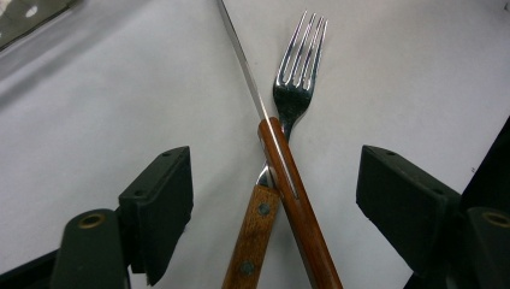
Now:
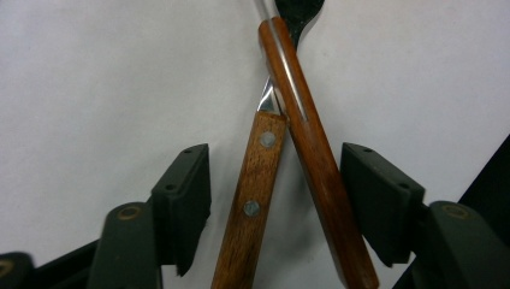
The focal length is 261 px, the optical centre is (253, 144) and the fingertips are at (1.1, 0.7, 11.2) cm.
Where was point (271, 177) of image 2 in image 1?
[264, 241]
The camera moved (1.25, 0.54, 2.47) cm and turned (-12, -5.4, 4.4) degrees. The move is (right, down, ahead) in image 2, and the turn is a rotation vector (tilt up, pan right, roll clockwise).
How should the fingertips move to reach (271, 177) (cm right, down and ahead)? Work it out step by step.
Match in image 1: (264, 241)
Lens distortion: small
Corrected for the turn = (264, 241) rotated by (12, 5.4, -4.4) degrees = (293, 181)
Parallax in x = 293 - 271 = 22 px
Pixels from centre = 293 - 253 = 40 px
Depth = (focal length × move right - pixels from centre × move ahead) / parallax = (261 × 1.25 - 40 × 2.47) / 22 = (326.25 - 98.8) / 22 = 227.45 / 22 = 10.3 cm
Right of the camera = (x - centre x) × depth / focal length = (271 - 253) × 10.3 / 261 = 0.7 cm
Down from the camera = (y - centre y) × depth / focal length = (177 - 144) × 10.3 / 261 = 1.3 cm
Offset = (right, down, depth) - fingertips = (0.7, 1.3, 10.3) - (1.1, 0.7, 11.2) = (-0.4, 0.6, -0.9) cm
Between the fingers? yes
